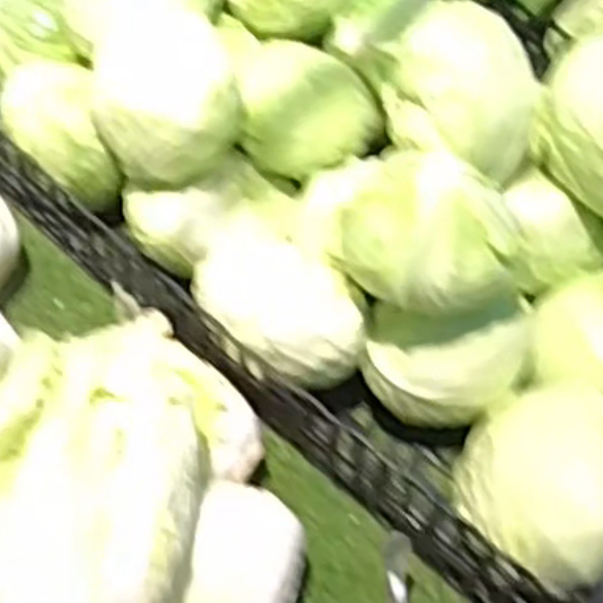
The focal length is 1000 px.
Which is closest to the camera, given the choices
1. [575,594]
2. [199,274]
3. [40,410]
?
[40,410]

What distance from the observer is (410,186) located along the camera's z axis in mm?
633

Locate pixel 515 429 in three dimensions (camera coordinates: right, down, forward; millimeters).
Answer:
(148, 87, 701)

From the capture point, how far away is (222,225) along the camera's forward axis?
0.780 m

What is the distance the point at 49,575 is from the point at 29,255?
1.207 feet

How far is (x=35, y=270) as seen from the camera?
0.855 meters

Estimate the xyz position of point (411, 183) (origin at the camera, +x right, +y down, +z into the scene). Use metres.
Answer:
(0.071, -0.076, 0.634)

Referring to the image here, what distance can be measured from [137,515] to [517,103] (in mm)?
402

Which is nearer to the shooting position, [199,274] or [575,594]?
[575,594]

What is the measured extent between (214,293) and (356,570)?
0.743ft

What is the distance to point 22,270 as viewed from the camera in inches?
33.41

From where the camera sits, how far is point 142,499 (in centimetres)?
58.2

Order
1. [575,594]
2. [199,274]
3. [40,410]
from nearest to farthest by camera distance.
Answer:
[40,410], [575,594], [199,274]

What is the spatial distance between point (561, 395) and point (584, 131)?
7.49 inches

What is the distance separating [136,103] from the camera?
0.729m

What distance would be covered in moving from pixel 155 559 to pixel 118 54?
373mm

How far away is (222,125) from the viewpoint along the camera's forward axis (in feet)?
2.431

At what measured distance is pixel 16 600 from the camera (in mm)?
566

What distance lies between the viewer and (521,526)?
26.14 inches

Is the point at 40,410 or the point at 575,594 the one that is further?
the point at 575,594

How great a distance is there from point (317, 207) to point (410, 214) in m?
0.154

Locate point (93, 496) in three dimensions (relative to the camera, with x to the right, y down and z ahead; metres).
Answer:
(-0.117, 0.109, 0.572)
